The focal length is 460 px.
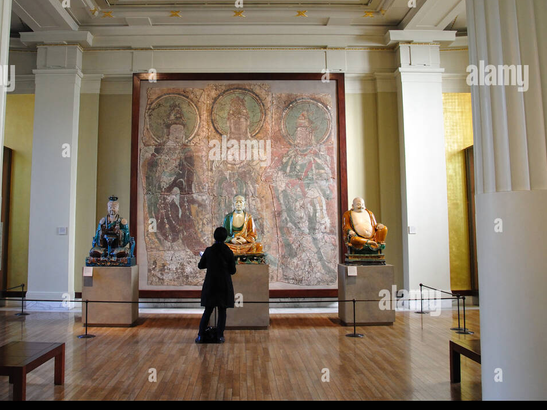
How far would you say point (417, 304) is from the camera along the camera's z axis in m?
10.9

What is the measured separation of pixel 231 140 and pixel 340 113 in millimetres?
2723

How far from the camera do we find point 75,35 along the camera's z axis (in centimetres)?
1044

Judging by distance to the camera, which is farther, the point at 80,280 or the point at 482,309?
the point at 80,280

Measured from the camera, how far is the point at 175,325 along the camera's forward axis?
9.11 metres

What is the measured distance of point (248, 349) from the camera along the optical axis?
7.35 meters

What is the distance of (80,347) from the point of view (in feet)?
23.6

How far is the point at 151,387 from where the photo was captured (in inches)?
210

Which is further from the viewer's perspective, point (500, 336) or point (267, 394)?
point (267, 394)

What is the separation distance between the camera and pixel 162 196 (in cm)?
1082

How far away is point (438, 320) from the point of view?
31.9ft

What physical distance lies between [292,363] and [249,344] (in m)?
1.32

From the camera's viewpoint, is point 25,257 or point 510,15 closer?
point 510,15

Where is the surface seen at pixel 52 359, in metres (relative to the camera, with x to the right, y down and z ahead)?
(-3.29, 2.29, 6.81)

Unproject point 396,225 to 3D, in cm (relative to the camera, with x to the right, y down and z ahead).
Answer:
(295, 48, 1143)

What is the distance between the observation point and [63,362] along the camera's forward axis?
17.8 ft

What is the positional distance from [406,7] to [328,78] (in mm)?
2314

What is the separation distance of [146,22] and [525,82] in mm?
9612

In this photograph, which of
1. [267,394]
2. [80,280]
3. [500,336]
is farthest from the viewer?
[80,280]

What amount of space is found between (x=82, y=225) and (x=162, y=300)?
2625 mm

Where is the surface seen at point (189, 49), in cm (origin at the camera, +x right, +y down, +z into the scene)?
(-208, -387, 1114)

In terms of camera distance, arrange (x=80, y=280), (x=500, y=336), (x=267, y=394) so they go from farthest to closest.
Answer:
(x=80, y=280), (x=267, y=394), (x=500, y=336)

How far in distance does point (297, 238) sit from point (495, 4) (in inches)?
320
